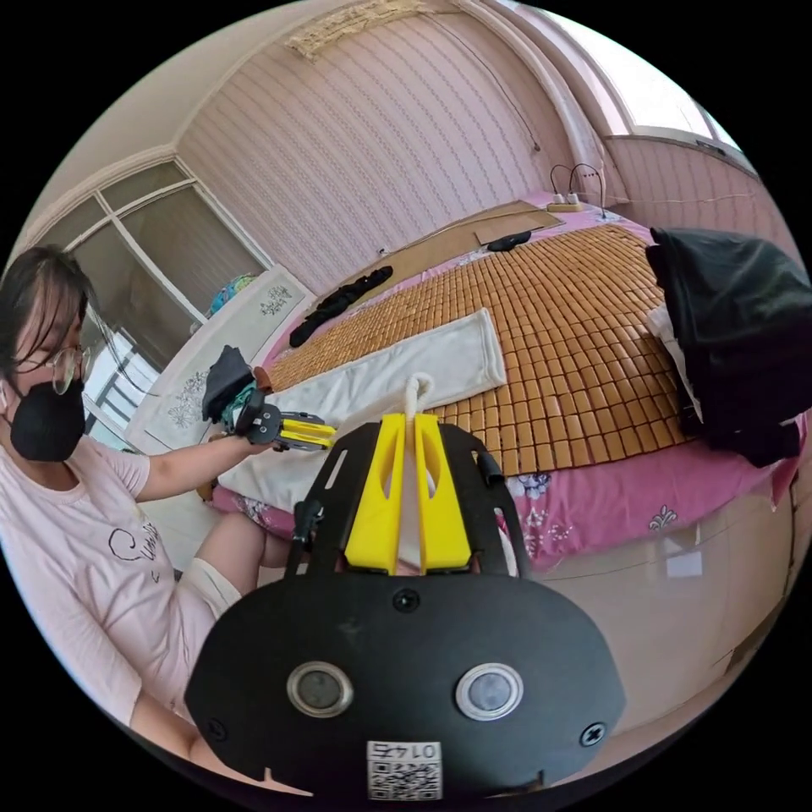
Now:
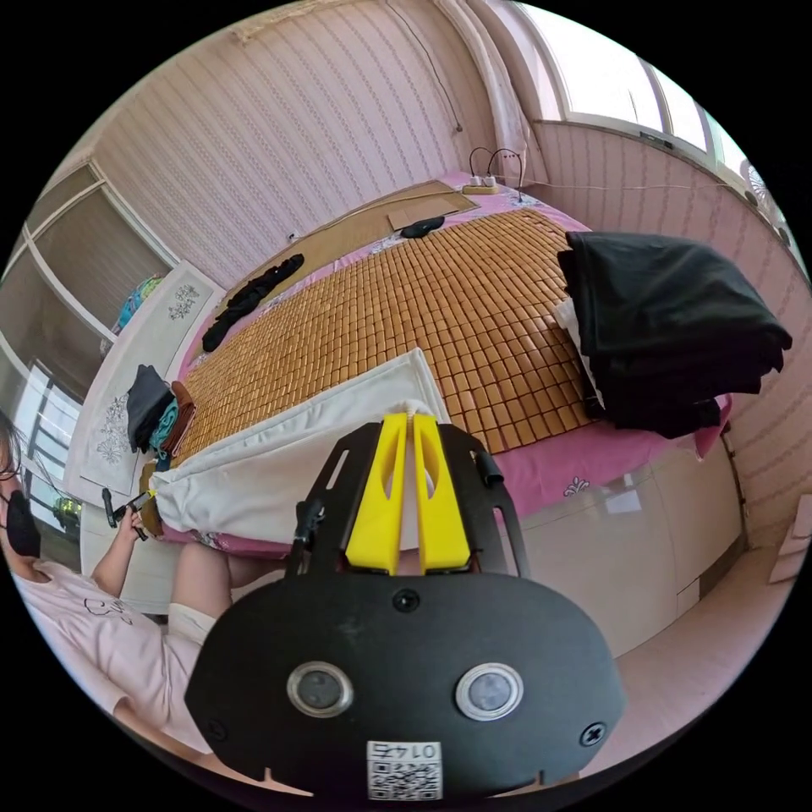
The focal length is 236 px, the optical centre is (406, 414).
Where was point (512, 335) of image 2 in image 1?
[602, 342]
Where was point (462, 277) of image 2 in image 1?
[549, 286]
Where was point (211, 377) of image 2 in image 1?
[293, 368]
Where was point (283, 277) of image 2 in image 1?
[372, 286]
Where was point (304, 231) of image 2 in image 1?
[394, 246]
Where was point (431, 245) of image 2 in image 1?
[518, 257]
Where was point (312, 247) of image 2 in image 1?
[401, 260]
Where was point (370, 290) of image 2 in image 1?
[455, 297]
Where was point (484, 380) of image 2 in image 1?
[572, 386]
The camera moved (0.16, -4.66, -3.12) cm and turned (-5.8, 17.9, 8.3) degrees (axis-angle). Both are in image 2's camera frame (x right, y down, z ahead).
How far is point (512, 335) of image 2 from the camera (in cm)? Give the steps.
Same point in image 1: (602, 342)
Lens distortion: too large to triangulate
Depth by eye ~ 40.8 cm
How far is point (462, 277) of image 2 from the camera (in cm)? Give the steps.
Same point in image 1: (549, 286)
Lens distortion: too large to triangulate
Depth by eye ~ 53.3 cm
